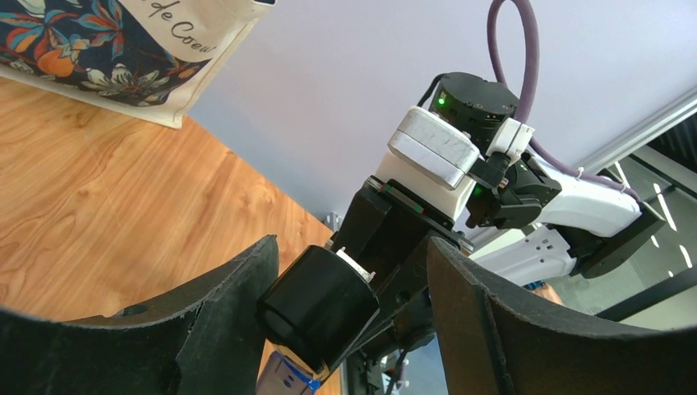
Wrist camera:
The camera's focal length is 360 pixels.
1. Of point (19, 220) and point (177, 146), which sits deeper in the scene?
point (177, 146)
2. Which has the lower depth value, point (646, 298) or point (491, 202)?
point (491, 202)
3. Point (73, 186) or point (592, 74), which one's closer?
point (73, 186)
4. Find the distance between point (177, 146) and point (646, 298). Report lengths in cm. Just the number.
364
5. depth of point (311, 344)
Report lengths in cm. Just the number.
10
6. Point (592, 74) from point (19, 220), distance (cm)? Just the number.
85
